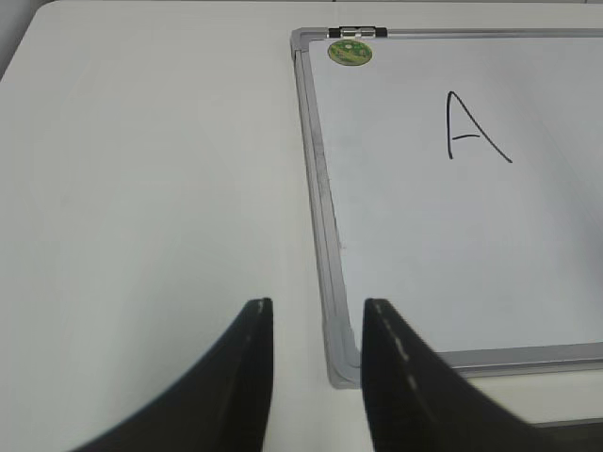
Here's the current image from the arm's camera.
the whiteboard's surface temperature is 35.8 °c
- So how far away from us is the point at (261, 407) in this picture in mm? Roughly is fine.
= 100
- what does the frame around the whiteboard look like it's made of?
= grey plastic or metal
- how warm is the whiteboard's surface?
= the whiteboard's surface is at 35.8 °c.
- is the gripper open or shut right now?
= it's open
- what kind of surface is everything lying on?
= it's all on a plain, pale flat surface that looks like a tabletop.
